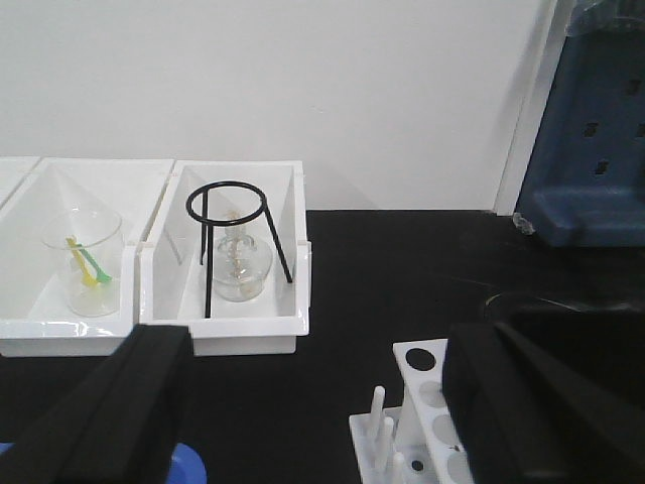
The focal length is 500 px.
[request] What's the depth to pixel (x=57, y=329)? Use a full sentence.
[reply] Pixel (x=57, y=329) lies at roughly 17.8 in from the camera.
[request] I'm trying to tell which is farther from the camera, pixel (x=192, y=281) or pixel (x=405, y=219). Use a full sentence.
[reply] Of pixel (x=192, y=281) and pixel (x=405, y=219), the more distant from the viewpoint is pixel (x=405, y=219).
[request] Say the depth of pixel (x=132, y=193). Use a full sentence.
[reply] The range from the camera to pixel (x=132, y=193) is 24.6 in.
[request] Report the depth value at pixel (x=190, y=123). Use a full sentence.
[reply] The estimated depth of pixel (x=190, y=123) from the camera is 25.8 in.
